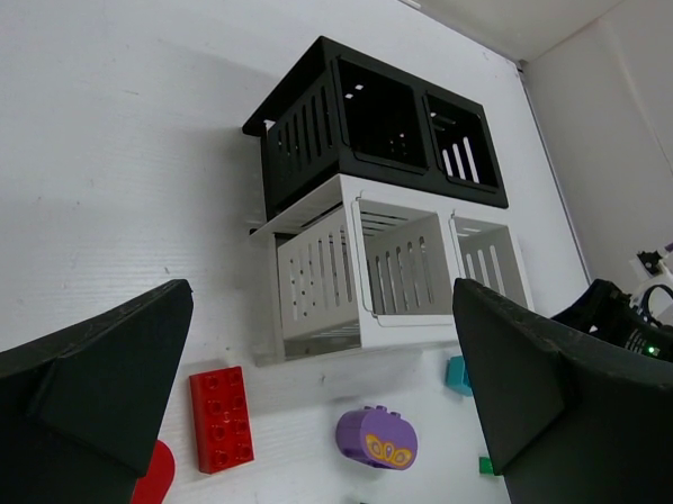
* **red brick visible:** yes
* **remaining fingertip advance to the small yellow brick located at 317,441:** not in the image
